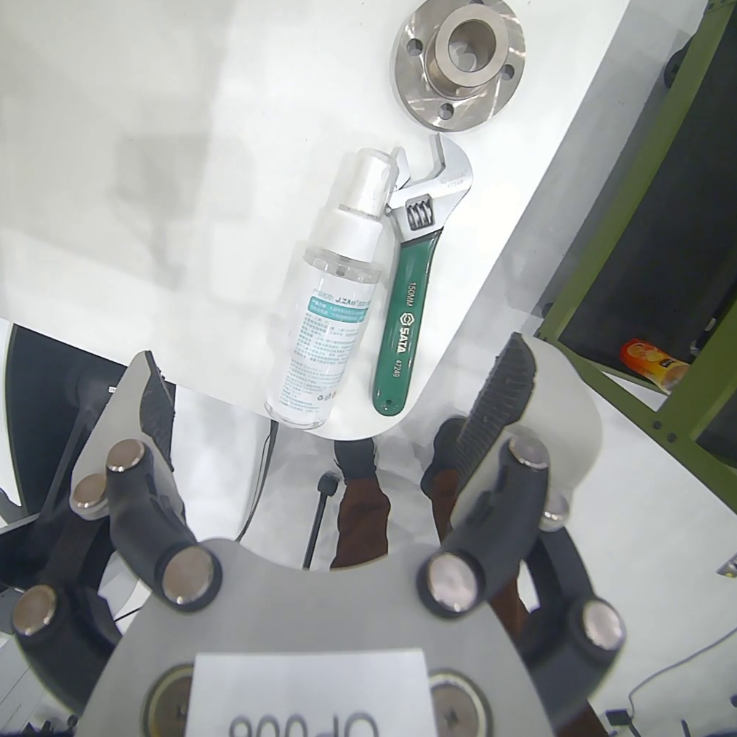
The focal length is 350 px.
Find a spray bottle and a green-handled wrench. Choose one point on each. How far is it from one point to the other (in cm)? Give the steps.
Spray bottle: pixel (331, 303), depth: about 16.3 cm
Green-handled wrench: pixel (416, 276), depth: about 18.3 cm
Difference in the image plane: about 4.8 cm
Depth difference = 18.3 - 16.3 = 2.0 cm
Total distance = sqrt(difference in the image plane^2 + depth difference^2) = sqrt(4.8^2 + 2.0^2) = 5.2 cm
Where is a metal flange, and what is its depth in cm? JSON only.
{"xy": [458, 55], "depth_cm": 14.4}
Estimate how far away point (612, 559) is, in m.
1.103
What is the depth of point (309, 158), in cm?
17.4
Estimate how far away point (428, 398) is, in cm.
91.5
